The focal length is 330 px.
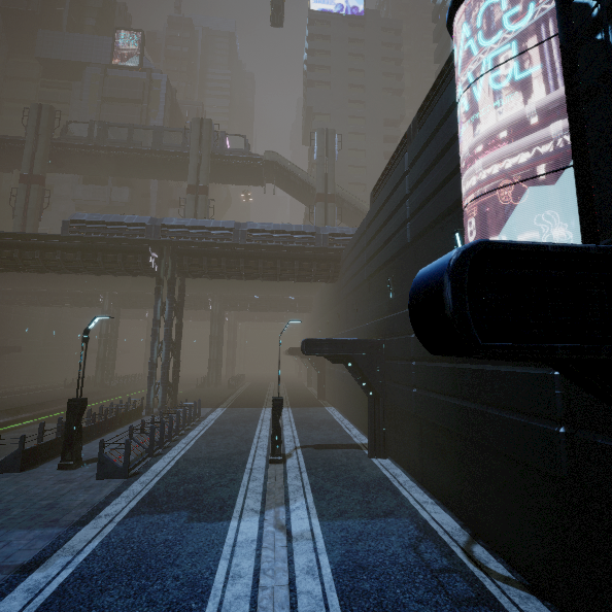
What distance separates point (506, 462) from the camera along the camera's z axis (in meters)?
6.80

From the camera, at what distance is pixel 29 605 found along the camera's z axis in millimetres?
5686

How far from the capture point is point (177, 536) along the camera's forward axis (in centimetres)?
779

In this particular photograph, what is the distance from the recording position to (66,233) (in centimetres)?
2310

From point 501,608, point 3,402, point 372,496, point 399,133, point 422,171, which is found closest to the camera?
point 501,608

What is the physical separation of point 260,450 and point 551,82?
1512 cm

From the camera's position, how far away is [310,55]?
57.9m

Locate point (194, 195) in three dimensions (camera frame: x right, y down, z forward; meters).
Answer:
(-11.92, -11.86, 35.72)

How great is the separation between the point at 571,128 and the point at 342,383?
21335mm

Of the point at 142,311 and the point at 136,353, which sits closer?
the point at 142,311

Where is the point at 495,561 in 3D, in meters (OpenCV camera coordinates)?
(3.97, 5.34, 6.77)

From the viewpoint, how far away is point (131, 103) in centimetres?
5217

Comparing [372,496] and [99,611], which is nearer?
[99,611]

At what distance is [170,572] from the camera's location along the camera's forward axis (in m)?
6.51

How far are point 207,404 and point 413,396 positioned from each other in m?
21.6

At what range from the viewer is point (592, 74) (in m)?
4.87

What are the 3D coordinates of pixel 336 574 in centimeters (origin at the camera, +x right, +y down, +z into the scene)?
(60, 523, 640)

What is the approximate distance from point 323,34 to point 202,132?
1466 inches

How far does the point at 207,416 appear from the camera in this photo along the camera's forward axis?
2267 cm

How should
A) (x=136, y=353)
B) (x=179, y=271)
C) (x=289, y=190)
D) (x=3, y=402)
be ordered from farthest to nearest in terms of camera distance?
(x=136, y=353)
(x=289, y=190)
(x=3, y=402)
(x=179, y=271)

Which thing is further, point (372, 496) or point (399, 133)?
point (399, 133)

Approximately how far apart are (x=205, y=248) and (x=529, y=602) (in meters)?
23.5

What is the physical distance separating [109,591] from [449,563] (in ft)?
21.4
